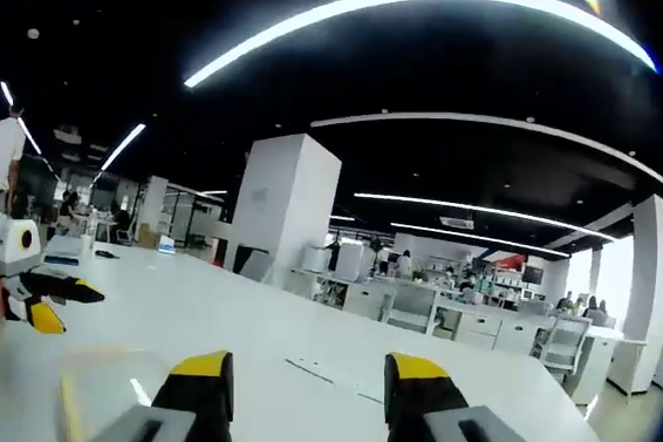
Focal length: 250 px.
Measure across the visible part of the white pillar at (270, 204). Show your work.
Physical span ≈ 144.2 cm
Edge pixels: (238, 196), (328, 219)
Span in the image = √((328 - 238)² + (219 - 196)²) = 93 px
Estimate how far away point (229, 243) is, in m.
3.72
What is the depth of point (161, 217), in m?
5.92
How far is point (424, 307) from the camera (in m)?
1.98
